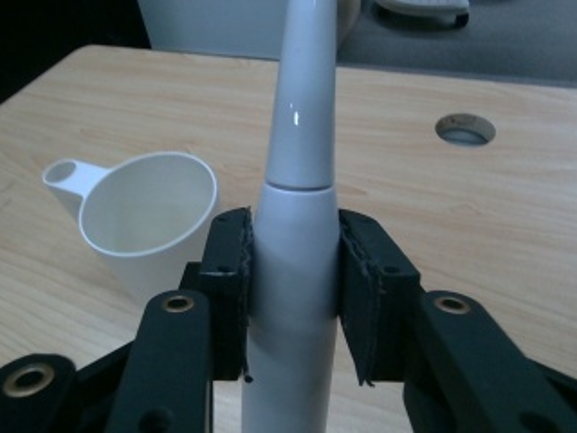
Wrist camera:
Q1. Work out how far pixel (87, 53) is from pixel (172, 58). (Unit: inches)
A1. 5.9 in

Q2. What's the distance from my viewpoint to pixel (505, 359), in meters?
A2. 0.059 m

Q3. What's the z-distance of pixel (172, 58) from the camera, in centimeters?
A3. 51.7 cm

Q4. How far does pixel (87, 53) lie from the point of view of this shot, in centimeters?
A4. 55.8 cm

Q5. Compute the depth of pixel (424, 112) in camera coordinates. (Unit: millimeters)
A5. 386 mm

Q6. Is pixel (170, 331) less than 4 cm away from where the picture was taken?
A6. no

